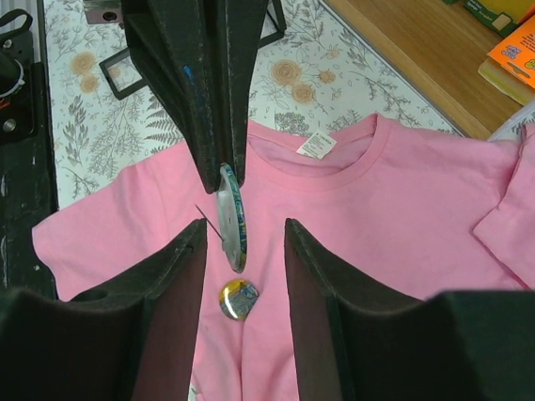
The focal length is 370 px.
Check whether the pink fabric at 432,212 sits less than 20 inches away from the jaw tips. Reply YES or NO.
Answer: YES
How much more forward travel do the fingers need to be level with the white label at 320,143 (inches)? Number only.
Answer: 9.6
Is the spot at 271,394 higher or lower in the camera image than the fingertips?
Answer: lower
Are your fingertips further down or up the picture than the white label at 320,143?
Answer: down
